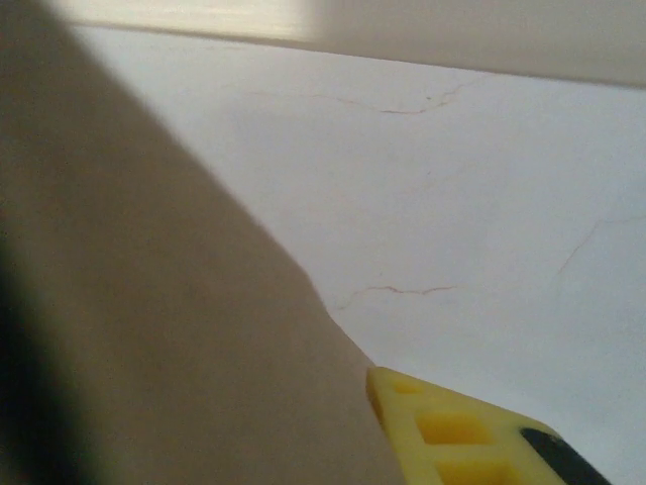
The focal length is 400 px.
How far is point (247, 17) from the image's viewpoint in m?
0.430

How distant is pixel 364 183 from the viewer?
330 mm

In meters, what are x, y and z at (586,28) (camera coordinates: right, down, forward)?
(0.216, -0.173, 0.319)

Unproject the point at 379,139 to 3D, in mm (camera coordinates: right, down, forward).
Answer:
(51, -90, 348)

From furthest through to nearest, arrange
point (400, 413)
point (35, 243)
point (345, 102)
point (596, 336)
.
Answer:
point (345, 102)
point (35, 243)
point (596, 336)
point (400, 413)

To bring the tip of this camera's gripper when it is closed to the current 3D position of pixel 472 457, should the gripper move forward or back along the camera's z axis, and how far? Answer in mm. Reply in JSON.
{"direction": "back", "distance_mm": 34}

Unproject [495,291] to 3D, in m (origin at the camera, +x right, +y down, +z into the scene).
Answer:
(0.119, 0.033, 0.270)

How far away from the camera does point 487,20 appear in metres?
0.341

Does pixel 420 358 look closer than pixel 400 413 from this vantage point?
No

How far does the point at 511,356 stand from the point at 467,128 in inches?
7.49

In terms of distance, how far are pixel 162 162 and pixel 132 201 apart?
0.061 meters

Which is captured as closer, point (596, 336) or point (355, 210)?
point (596, 336)

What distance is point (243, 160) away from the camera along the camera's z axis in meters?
0.366

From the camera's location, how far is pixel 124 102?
0.433 metres

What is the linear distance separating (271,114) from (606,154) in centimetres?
28.7

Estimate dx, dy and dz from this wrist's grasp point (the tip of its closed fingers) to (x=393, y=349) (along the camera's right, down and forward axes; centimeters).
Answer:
(4.7, 3.7, 17.1)

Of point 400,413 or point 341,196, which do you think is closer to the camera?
point 400,413

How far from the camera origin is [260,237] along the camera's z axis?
0.319 meters

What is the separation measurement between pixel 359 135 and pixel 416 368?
8.01 inches

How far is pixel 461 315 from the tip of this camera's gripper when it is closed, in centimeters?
19.7

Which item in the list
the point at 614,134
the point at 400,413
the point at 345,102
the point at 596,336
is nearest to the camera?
the point at 400,413

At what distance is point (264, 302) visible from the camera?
274 mm

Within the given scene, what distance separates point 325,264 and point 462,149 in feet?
0.494

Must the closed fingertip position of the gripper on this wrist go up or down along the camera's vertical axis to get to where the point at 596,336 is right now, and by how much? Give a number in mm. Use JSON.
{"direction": "down", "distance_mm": 26}

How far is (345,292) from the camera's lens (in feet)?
0.949

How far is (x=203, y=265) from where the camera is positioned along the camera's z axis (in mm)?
290

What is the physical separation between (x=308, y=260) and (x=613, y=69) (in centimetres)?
31.0
